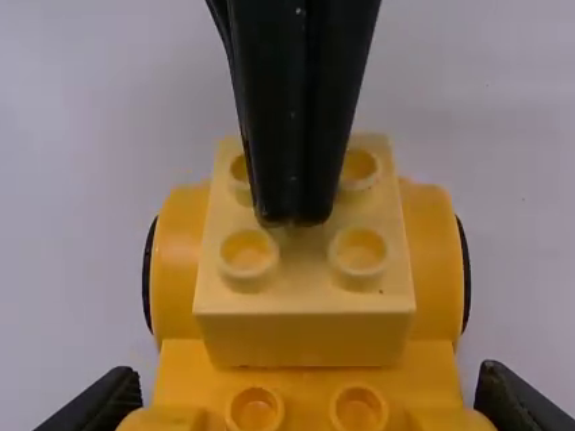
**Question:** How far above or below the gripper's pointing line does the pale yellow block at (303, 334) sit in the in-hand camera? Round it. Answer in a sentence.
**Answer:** The gripper's vertical error to the pale yellow block at (303, 334), expressed in its own frame, is 2 cm up.

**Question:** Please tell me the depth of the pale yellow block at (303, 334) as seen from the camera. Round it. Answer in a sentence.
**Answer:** Measured from the camera, the pale yellow block at (303, 334) is 8 cm away.

